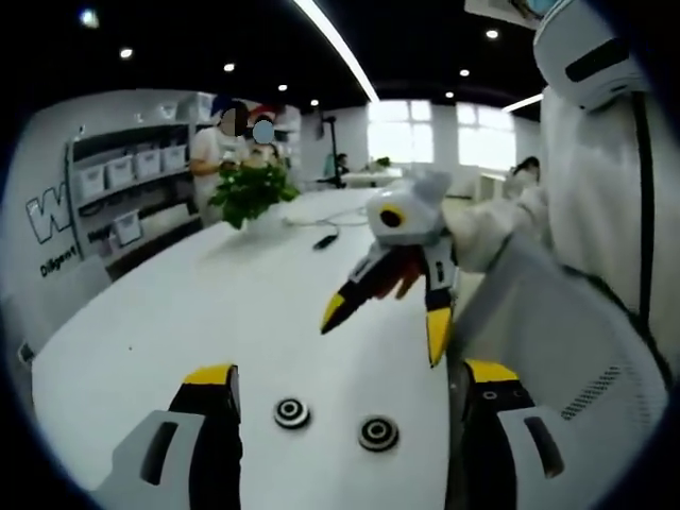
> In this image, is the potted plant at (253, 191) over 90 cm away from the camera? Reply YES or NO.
NO
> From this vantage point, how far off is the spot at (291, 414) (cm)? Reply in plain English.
Roughly 20.4 cm from the viewpoint.
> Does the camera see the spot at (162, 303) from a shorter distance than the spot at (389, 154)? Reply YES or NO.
YES
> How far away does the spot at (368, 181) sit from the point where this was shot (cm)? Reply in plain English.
I'd say 345.0 cm.
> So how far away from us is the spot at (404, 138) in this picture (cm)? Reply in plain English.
It's roughly 437.4 cm from the lens.
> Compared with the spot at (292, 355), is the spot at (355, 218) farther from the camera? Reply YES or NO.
YES
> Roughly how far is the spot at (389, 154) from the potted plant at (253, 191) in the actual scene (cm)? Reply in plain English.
About 458.3 cm, straight-line.
